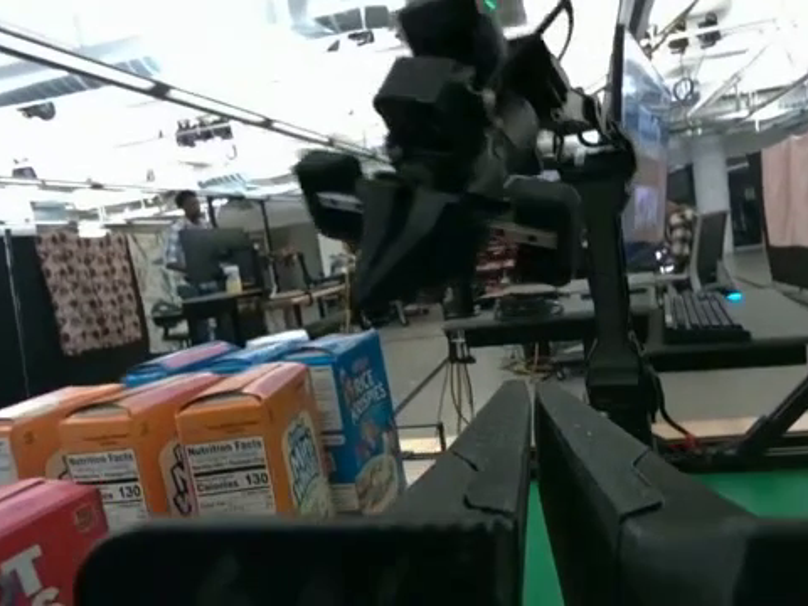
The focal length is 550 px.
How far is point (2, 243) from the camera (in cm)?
460.1
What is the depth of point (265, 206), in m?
5.221
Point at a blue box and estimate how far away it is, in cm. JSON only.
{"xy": [339, 356], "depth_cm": 34.0}
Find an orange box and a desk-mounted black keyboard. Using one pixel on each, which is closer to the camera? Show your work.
Orange box: pixel (249, 421), depth ≈ 24.7 cm
Desk-mounted black keyboard: pixel (699, 322), depth ≈ 110.8 cm
Comparison: 24.7 < 110.8
Closer: orange box
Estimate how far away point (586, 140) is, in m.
0.619
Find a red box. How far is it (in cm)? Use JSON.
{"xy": [22, 531], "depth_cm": 13.9}
